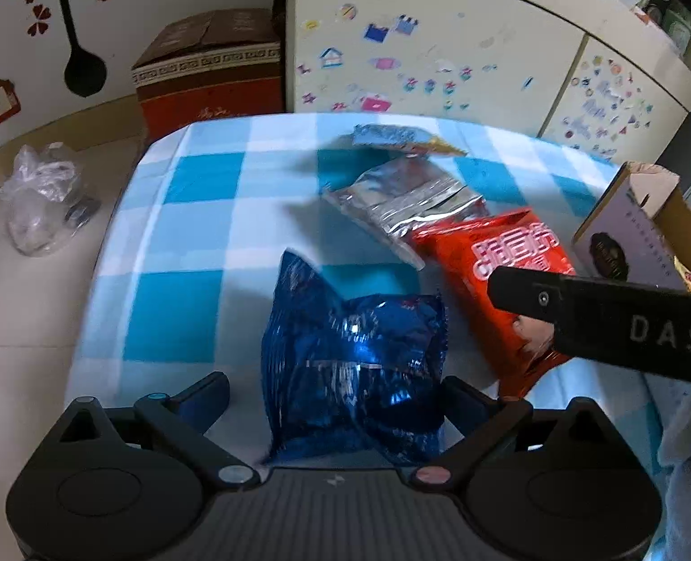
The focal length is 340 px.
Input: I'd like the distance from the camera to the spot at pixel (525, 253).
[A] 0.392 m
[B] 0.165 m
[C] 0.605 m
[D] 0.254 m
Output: [B]
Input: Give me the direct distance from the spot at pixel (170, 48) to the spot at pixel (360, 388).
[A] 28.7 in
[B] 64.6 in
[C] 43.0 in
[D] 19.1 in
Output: [D]
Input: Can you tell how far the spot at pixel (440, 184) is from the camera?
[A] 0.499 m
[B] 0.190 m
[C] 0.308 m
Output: [B]
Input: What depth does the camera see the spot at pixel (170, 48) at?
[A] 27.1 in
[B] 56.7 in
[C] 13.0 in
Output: [C]
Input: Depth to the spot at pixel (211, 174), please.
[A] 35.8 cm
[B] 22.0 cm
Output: [B]
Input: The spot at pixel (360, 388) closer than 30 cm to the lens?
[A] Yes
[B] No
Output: [A]
